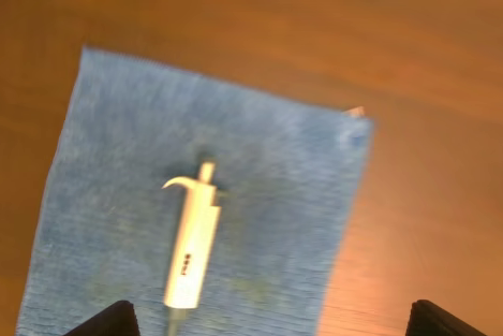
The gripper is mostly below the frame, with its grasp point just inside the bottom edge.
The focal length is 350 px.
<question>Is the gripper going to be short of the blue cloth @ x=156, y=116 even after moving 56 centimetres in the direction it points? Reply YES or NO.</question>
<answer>NO.</answer>
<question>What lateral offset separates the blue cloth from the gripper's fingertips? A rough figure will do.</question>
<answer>Left 12 centimetres.</answer>
